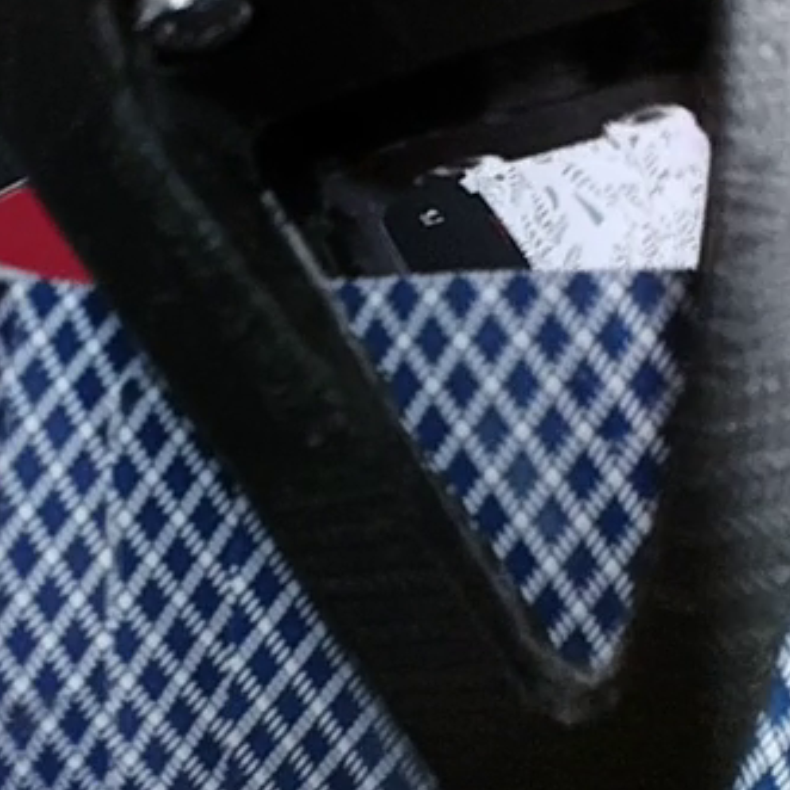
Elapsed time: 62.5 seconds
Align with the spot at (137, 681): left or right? left
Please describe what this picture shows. The picture shows a close view of a black gripper part in front of a blue and white patterned surface, with a dark object and a white item with grey markings visible beyond it.
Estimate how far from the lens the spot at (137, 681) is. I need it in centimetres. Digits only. 5.6
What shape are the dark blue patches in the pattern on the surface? Diamond-shaped
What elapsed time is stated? The stated elapsed time is 62.5 seconds.
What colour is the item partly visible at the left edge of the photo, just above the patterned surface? The item is red.
